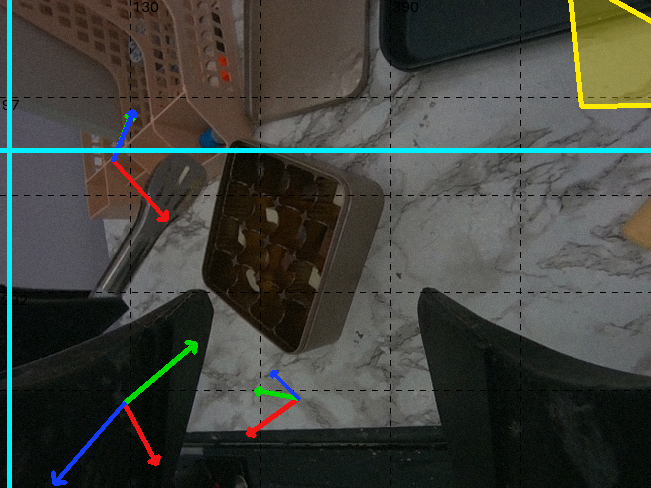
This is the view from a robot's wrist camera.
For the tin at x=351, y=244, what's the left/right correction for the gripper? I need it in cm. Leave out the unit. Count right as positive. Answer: +2.8
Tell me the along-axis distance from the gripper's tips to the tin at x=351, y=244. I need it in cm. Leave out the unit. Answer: 16.0
